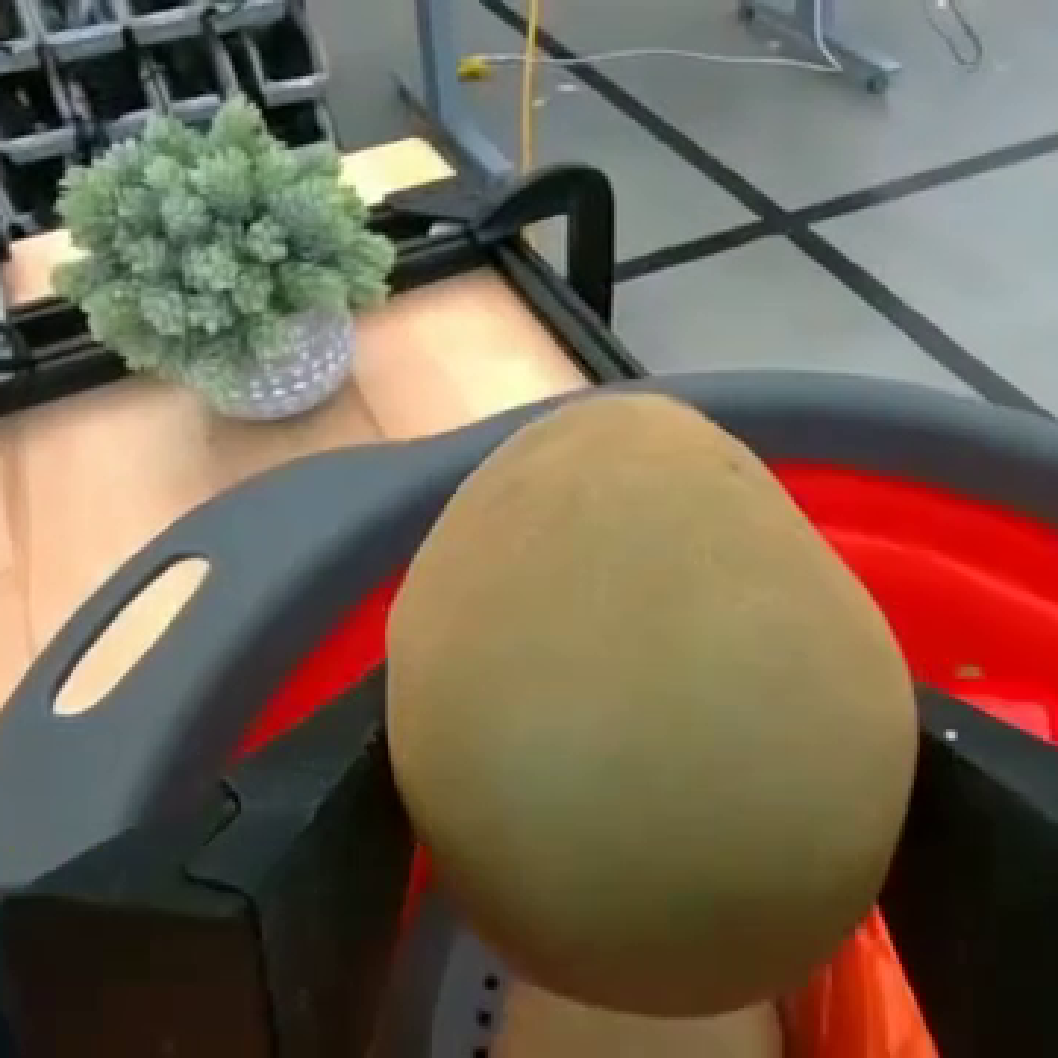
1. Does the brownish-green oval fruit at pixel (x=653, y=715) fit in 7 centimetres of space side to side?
yes
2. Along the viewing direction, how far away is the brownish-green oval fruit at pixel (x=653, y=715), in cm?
Estimated at 7.2 centimetres.
